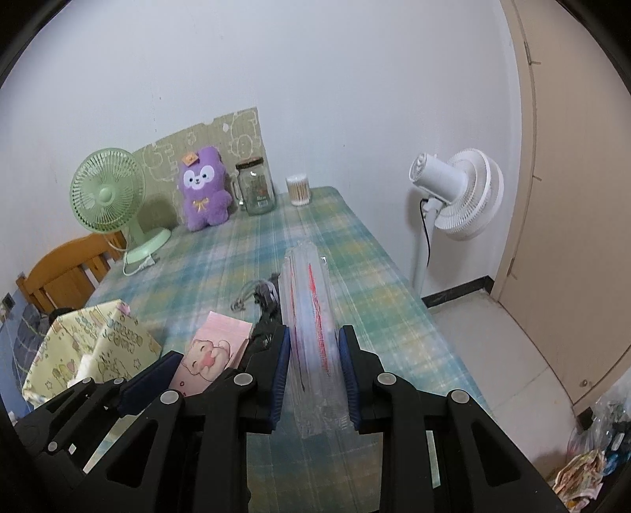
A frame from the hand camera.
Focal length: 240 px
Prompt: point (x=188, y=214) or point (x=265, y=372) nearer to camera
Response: point (x=265, y=372)

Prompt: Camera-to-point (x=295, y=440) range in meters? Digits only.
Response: 0.180

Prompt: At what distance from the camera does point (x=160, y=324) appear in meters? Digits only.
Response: 0.327

